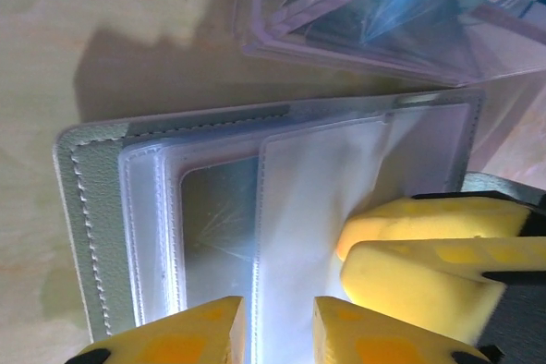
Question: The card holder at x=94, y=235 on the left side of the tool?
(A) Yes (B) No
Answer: (A)

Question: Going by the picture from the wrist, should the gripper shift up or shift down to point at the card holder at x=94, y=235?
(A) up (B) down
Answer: (A)

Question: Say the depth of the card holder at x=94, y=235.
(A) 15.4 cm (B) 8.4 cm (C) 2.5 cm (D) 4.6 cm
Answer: (B)

